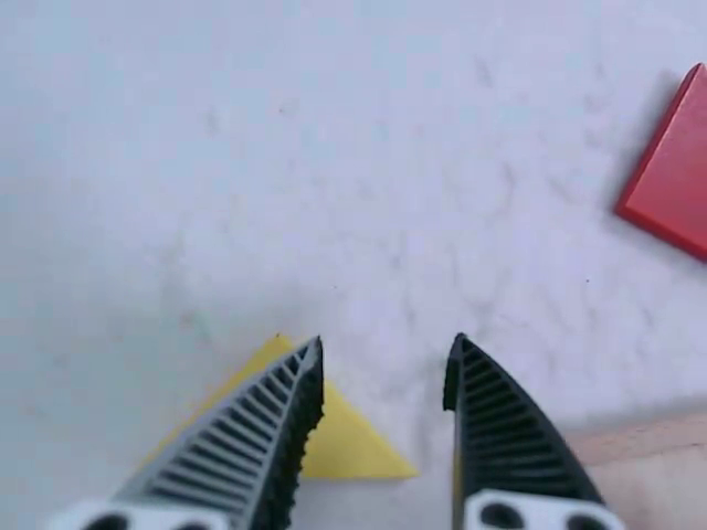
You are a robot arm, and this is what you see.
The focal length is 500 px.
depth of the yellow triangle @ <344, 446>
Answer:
That's 172 mm.
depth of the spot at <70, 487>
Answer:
That's 174 mm.
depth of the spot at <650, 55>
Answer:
That's 195 mm.
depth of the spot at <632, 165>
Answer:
That's 188 mm.
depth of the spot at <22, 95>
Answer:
That's 201 mm.
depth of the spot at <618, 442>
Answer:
That's 172 mm.
